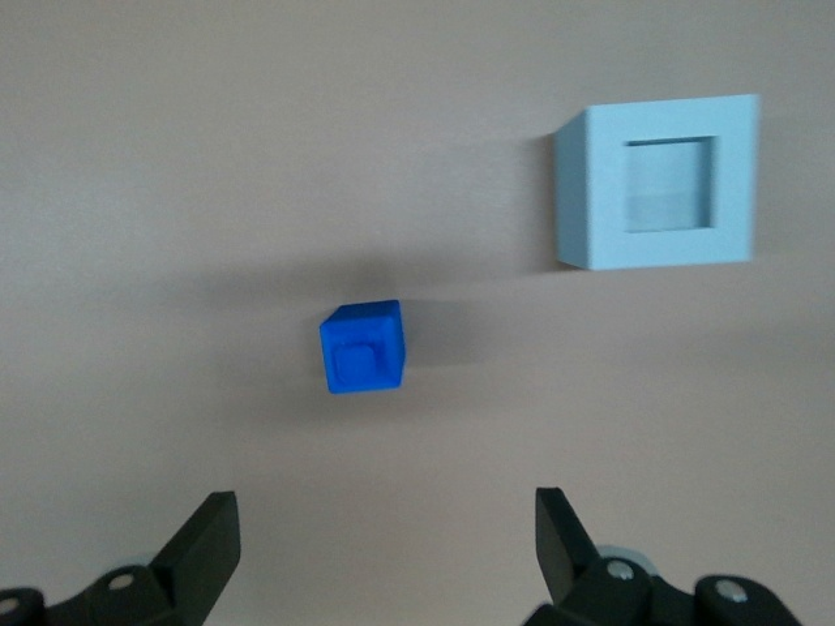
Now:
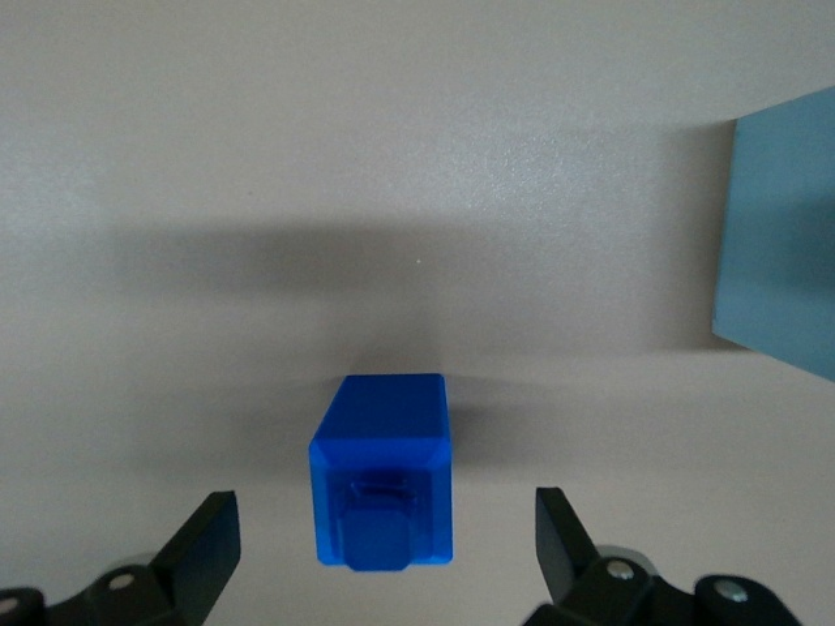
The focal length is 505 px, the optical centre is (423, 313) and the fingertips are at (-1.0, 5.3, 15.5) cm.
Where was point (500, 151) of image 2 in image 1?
[417, 164]
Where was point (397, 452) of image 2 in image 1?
[367, 326]
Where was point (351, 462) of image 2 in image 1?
[343, 336]
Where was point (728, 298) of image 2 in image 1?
[560, 236]
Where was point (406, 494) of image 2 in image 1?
[373, 346]
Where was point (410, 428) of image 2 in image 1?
[374, 316]
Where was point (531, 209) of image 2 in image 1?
[440, 196]
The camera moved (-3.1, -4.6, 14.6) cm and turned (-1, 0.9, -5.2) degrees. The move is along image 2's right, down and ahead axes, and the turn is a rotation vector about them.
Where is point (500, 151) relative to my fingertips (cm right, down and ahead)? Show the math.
In image 1: (417, 164)
Lens distortion: small
With the camera's turn undone = (417, 164) rotated by (1, -0.9, 5.2) degrees = (423, 154)
Shift in x = 423 - 500 = -77 px
Pixels from centre = 423 - 423 = 0 px
Depth = (focal length * move right - pixels from centre * move ahead) / shift = (505 * (-3.1) - 0 * 14.6) / (-77) = (-1565.5 - 0) / (-77) = -1565.5 / (-77) = 20.3 cm
Right of the camera = (x - centre x) * depth / focal length = (500 - 423) * 20.3 / 505 = 3.1 cm
Down from the camera = (y - centre y) * depth / focal length = (151 - 313) * 20.3 / 505 = -6.5 cm
Offset = (right, down, depth) - fingertips = (3.1, -6.5, 20.3) - (-1.0, 5.3, 15.5) = (4.1, -11.8, 4.8) cm
Between the fingers? no
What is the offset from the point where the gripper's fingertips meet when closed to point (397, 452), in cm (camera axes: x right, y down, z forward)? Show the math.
In image 1: (367, 326)
Lens distortion: small
With the camera's turn undone = (367, 326) rotated by (1, -0.9, 5.2) degrees = (358, 312)
Shift in y = 312 - 452 = -140 px
Pixels from centre = 312 - 313 = -1 px
Depth = (focal length * move down - pixels from centre * move ahead) / shift = (505 * (-4.6) - (-1) * 14.6) / (-140) = (-2323 - (-14.6)) / (-140) = -2308.4 / (-140) = 16.5 cm
Right of the camera = (x - centre x) * depth / focal length = (397 - 423) * 16.5 / 505 = -0.8 cm
Down from the camera = (y - centre y) * depth / focal length = (452 - 313) * 16.5 / 505 = 4.5 cm
Offset = (right, down, depth) - fingertips = (-0.8, 4.5, 16.5) - (-1.0, 5.3, 15.5) = (0.2, -0.8, 1.0) cm
Between the fingers? maybe
